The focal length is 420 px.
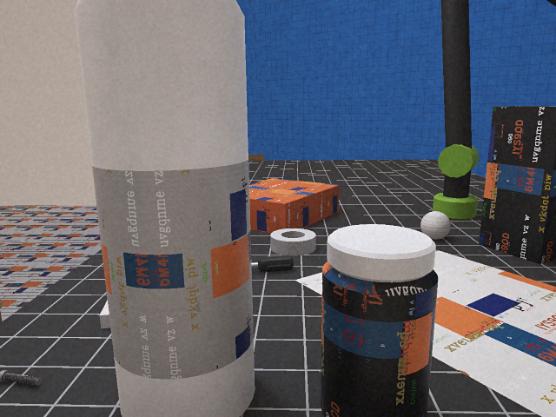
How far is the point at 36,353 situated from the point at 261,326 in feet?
0.585

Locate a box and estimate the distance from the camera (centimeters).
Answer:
(290, 203), 61.7 centimeters

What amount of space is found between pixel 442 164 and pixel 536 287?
297 millimetres

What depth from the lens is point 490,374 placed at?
0.295 meters

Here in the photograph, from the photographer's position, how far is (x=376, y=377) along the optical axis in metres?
0.217

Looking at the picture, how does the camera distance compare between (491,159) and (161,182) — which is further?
(491,159)

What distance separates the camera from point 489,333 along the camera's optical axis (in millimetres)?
349

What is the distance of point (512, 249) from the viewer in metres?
0.528

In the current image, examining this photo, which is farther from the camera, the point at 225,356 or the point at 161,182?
the point at 225,356

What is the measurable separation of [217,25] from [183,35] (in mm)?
19

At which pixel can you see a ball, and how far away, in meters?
(435, 225), 0.575 meters

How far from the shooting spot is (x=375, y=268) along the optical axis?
20.7cm

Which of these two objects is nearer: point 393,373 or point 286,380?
point 393,373

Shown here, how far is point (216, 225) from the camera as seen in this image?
22.2 centimetres

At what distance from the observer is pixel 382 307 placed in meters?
0.208

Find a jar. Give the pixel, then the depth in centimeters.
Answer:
[377, 321], 21.0 centimeters

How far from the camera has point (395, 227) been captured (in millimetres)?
251

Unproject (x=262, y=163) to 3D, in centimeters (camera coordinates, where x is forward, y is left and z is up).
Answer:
(142.3, 5.1, 15.1)

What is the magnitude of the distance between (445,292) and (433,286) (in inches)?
9.16

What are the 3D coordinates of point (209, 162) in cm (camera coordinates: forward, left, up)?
(21.2, 3.4, 2.3)
